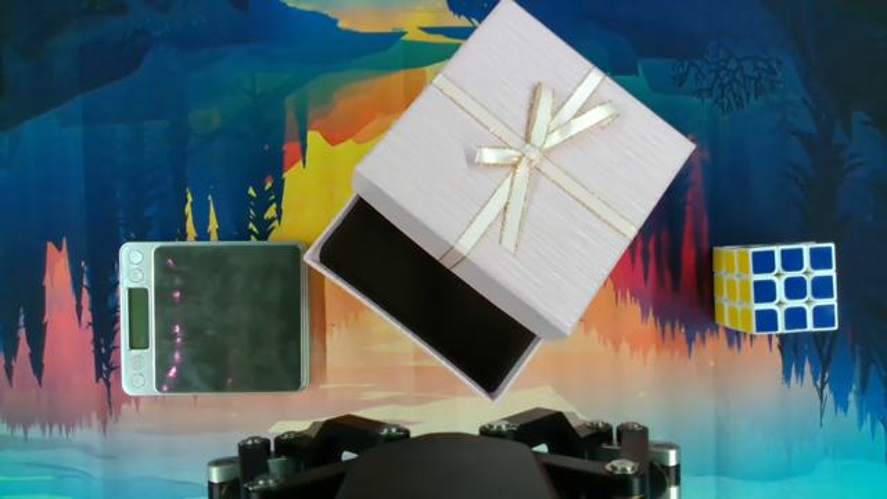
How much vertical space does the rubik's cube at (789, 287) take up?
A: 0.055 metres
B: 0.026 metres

A: 0.055 metres

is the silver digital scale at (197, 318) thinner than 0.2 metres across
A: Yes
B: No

A: Yes

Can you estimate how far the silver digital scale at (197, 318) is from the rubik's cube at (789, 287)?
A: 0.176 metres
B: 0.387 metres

B: 0.387 metres

